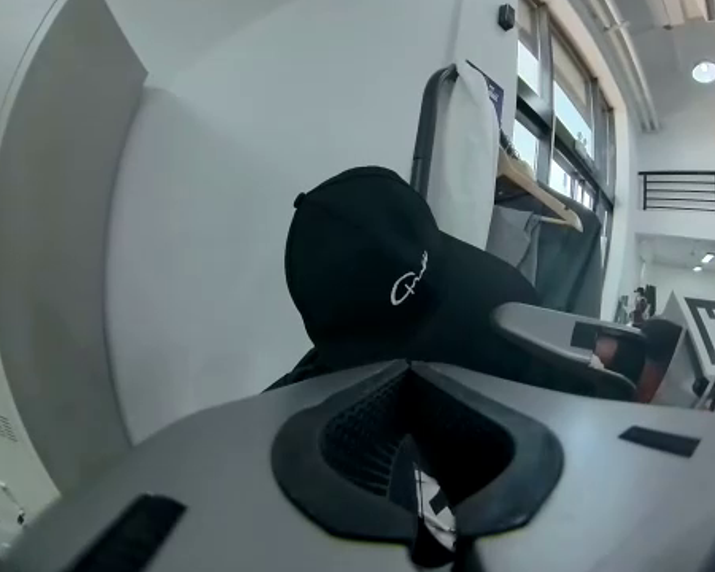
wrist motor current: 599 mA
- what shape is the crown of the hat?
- it's rounded, like a dome.
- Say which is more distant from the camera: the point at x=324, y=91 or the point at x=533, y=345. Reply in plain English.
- Looking at the point at x=324, y=91 and the point at x=533, y=345, the one further back is the point at x=324, y=91.
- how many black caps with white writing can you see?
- just one
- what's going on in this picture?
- a wide-angle view over a grey gripper shows a black cap with white script on it, with a white wall, some hanging fabric and tall windows behind.
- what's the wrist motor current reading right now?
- 599 mA
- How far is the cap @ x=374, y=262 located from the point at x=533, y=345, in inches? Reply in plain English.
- The point at x=533, y=345 lies at a distance from the cap @ x=374, y=262 of about 4.8 inches.
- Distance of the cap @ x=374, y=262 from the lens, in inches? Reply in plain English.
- The estimated depth of the cap @ x=374, y=262 from the camera is 6.8 inches.
